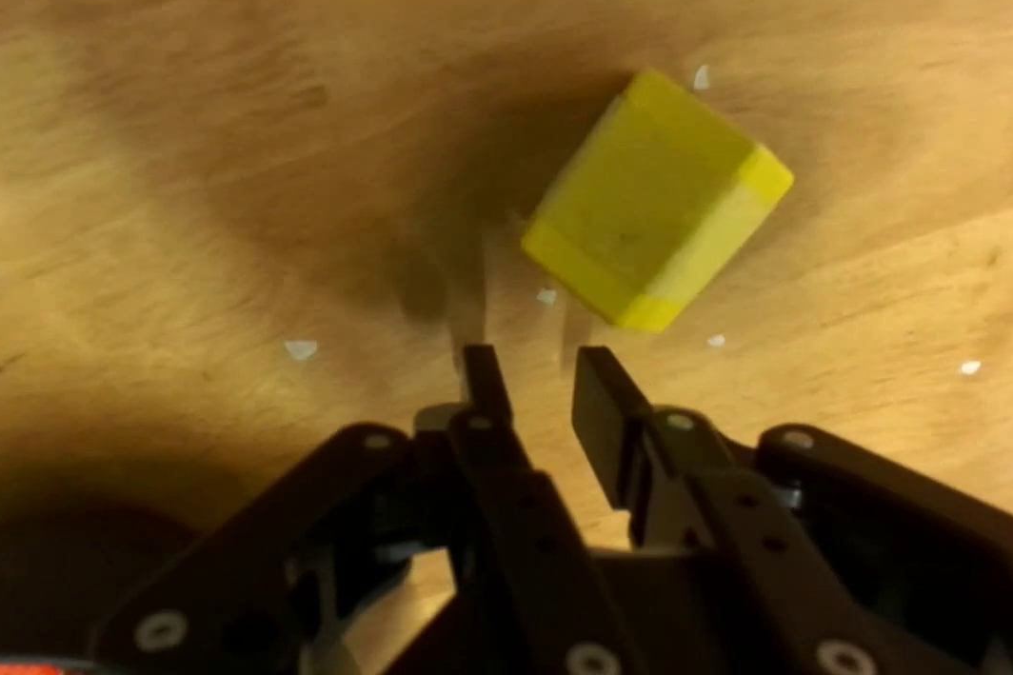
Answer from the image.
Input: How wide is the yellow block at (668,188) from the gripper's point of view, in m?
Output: Something like 0.037 meters.
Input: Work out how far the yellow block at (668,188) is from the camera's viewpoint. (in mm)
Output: Estimated at 134 millimeters.
